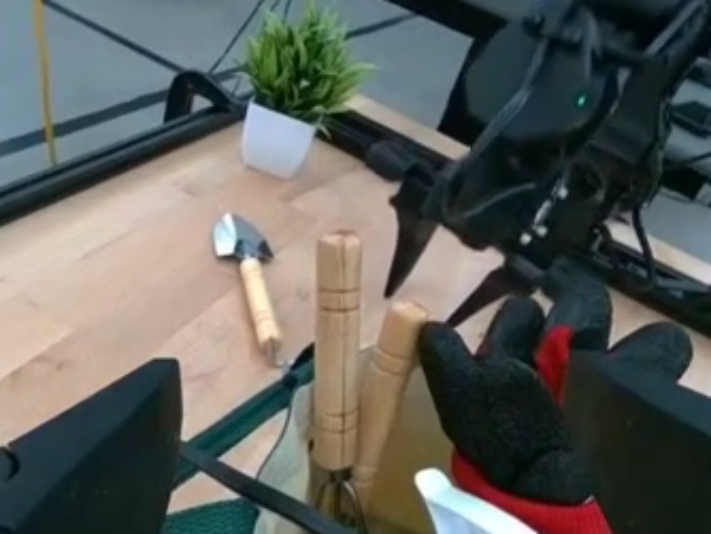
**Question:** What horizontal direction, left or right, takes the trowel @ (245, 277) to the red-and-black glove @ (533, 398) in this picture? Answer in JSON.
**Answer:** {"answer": "right"}

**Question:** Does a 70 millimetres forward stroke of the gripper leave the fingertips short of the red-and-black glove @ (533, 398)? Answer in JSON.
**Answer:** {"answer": true}

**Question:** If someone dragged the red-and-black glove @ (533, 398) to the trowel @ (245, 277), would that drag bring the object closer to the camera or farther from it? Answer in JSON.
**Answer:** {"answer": "farther"}

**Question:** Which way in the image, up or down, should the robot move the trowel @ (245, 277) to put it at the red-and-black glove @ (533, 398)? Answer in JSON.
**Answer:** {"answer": "down"}

